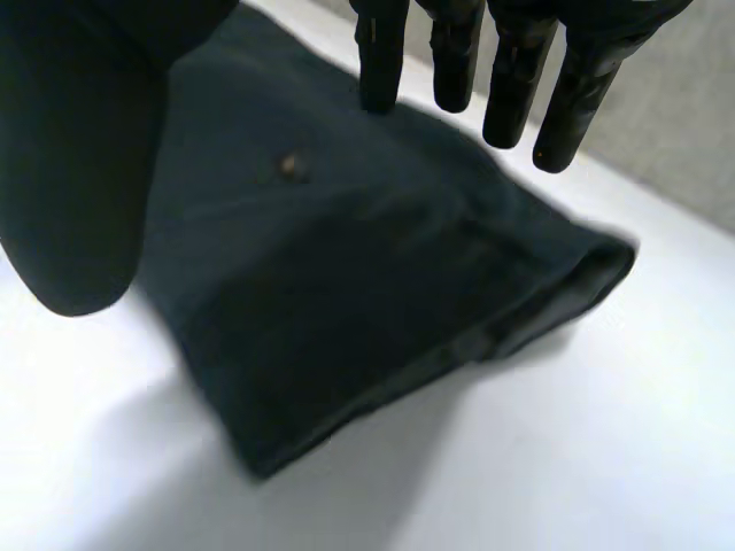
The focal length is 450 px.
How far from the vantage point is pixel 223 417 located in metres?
0.15

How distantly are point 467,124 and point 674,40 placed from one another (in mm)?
269

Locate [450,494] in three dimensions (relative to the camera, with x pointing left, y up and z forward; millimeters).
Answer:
(-32, -81, 165)

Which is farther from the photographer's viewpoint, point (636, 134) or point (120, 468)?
point (636, 134)

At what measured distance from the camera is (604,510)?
0.596 feet

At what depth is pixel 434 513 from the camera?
15.7 centimetres

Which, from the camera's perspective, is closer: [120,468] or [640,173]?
[120,468]

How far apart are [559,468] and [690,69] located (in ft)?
1.88

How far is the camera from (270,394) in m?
0.16

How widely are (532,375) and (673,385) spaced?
10.8 centimetres

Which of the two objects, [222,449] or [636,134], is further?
[636,134]

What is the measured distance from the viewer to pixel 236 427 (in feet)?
0.50

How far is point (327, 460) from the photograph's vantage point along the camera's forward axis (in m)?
0.16

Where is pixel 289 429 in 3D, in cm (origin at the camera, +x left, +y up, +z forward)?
(2.5, -5.5, 15.6)

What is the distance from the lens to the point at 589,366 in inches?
9.87

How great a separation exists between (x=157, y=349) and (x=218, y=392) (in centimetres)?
3.0

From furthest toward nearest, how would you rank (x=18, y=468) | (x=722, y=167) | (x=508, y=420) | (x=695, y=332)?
(x=722, y=167) → (x=695, y=332) → (x=508, y=420) → (x=18, y=468)

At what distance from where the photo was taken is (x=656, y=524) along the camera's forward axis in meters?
0.19

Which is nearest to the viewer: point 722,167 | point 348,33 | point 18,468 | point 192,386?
point 18,468

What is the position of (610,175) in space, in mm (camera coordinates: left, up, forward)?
(-329, 129, 599)

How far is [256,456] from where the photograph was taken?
14.8 centimetres

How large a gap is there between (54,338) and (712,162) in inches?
27.51
